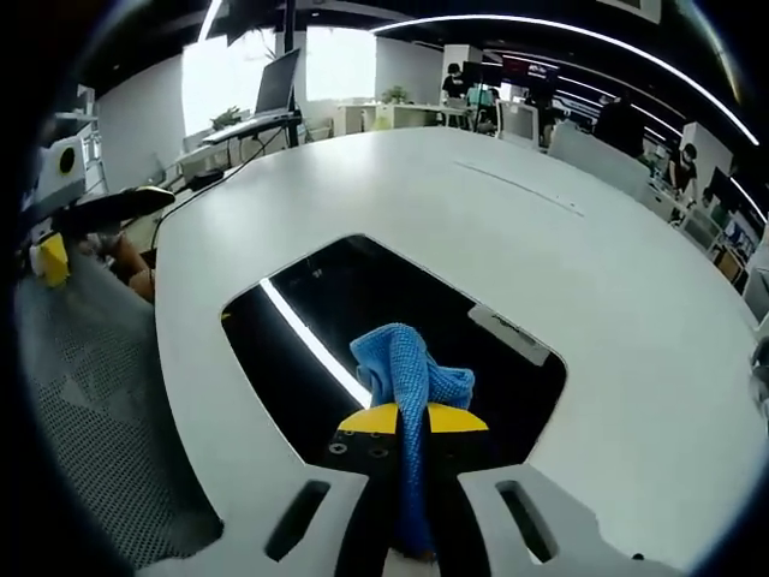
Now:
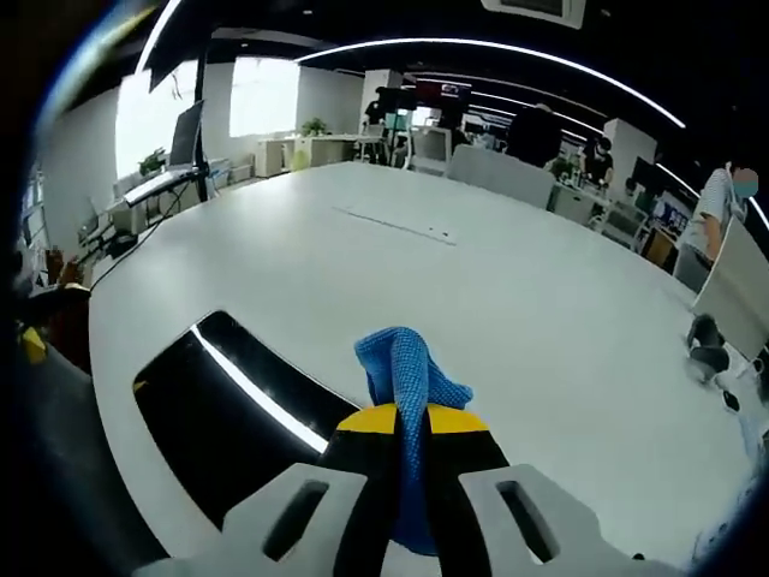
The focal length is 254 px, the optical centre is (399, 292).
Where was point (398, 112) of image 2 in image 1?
[482, 87]
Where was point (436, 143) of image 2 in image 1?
[524, 121]
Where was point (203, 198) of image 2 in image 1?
[294, 144]
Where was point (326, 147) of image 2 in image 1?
[408, 115]
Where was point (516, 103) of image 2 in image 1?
[599, 93]
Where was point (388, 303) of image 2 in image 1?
[548, 256]
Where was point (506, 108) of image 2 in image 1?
[588, 96]
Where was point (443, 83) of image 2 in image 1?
[530, 62]
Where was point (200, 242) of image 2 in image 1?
[307, 176]
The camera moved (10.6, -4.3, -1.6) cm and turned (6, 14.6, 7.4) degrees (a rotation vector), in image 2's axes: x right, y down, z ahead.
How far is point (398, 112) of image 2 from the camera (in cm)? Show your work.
Same point in image 1: (482, 87)
Lens distortion: too large to triangulate
Depth ≈ 328.5 cm
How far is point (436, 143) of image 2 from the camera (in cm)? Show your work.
Same point in image 1: (524, 121)
Lens distortion: too large to triangulate
Depth ≈ 185.7 cm
